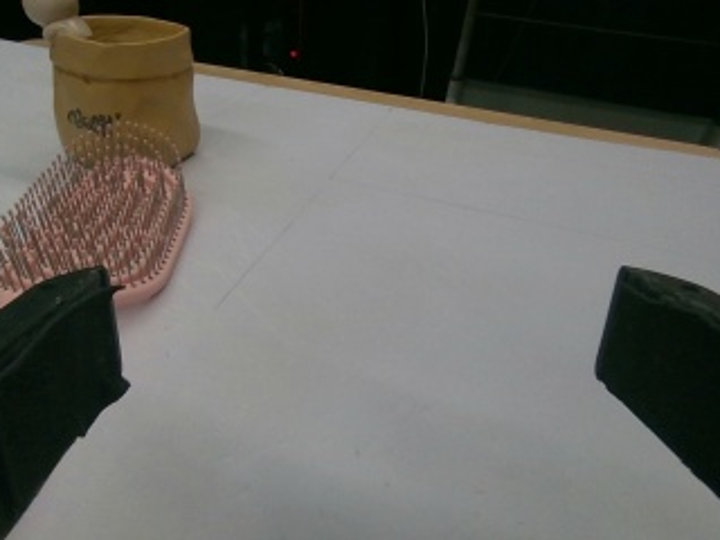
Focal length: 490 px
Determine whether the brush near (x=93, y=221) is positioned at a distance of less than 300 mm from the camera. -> Yes.
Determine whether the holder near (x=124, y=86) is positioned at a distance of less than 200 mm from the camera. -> No.
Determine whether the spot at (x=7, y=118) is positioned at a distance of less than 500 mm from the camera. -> Yes.
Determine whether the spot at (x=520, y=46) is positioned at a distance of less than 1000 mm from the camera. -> No.
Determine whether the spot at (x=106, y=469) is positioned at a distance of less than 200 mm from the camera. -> Yes.
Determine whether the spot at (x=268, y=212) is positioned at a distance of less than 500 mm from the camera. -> Yes.
